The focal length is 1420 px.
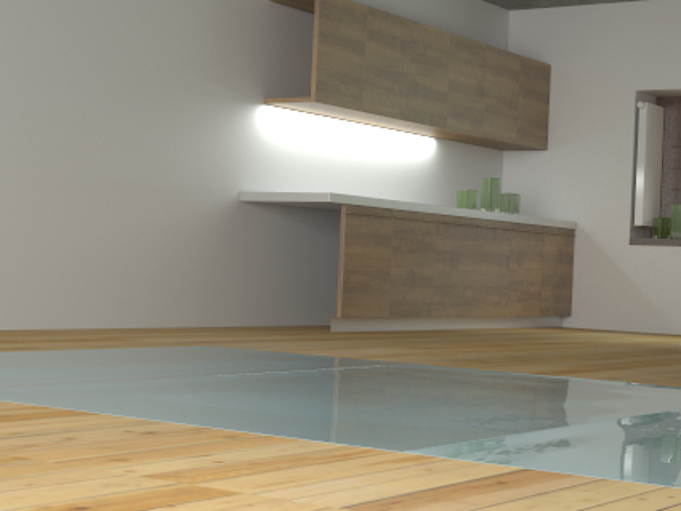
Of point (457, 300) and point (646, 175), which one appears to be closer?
point (457, 300)

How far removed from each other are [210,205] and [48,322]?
1.40m

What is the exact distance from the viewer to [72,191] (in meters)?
7.29

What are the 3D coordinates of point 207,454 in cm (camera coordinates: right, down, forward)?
(-26, 39, 277)

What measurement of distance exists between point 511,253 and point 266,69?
7.85 feet

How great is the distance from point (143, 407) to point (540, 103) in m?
7.66

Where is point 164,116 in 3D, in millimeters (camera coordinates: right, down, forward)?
(-974, -770, 7851)

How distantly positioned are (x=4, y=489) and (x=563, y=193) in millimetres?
8912

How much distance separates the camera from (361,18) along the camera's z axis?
8745 millimetres

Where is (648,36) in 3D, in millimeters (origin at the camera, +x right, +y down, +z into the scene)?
(2269, -1619, 10488)

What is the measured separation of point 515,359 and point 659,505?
3.97 metres

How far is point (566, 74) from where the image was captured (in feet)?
35.6

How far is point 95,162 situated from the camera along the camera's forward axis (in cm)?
742

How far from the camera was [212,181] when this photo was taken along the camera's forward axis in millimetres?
8206

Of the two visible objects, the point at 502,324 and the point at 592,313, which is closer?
the point at 502,324

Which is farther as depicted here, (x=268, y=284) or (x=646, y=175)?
(x=646, y=175)

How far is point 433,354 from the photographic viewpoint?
6.43 metres

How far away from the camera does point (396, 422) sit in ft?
11.5

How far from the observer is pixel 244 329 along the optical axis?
8.15m

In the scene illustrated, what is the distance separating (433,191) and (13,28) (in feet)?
13.4

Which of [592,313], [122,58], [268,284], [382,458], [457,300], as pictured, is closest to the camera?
[382,458]

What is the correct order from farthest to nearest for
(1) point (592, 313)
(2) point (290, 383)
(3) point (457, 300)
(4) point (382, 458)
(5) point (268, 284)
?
1. (1) point (592, 313)
2. (3) point (457, 300)
3. (5) point (268, 284)
4. (2) point (290, 383)
5. (4) point (382, 458)

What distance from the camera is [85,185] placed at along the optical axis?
7.37 meters
